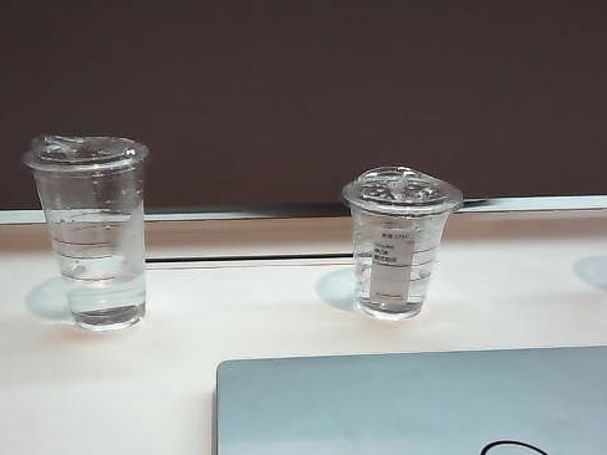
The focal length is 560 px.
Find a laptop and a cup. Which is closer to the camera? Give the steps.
Laptop: at (503, 441), depth: about 32.2 cm
Cup: at (88, 177), depth: about 41.1 cm
Depths: 32.2 < 41.1
Answer: laptop
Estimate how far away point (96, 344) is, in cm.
46.3
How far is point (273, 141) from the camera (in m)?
0.681
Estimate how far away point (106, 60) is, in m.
0.634
